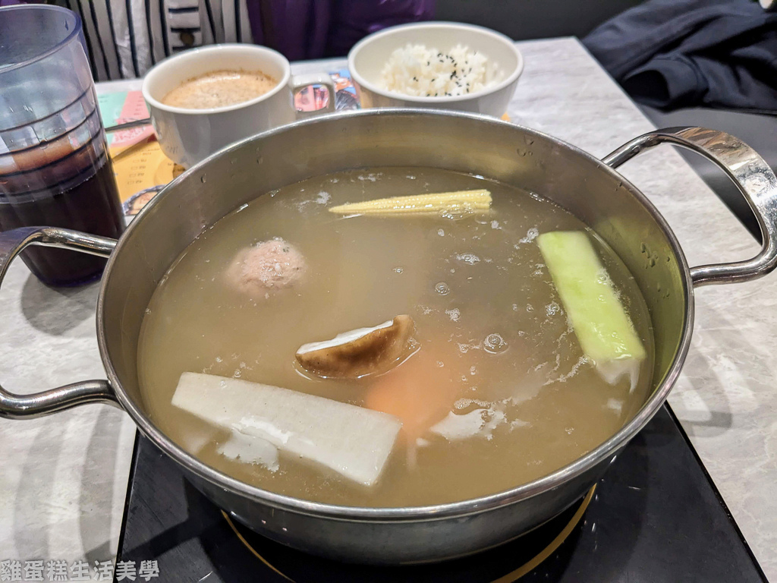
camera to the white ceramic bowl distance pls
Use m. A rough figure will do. 0.51
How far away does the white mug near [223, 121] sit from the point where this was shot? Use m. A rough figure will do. 0.42
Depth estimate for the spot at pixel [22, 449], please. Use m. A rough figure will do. 0.35
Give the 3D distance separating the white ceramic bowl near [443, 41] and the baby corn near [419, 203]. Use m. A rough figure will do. 0.16
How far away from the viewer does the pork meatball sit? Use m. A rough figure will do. 0.37
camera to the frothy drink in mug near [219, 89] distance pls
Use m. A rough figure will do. 0.46
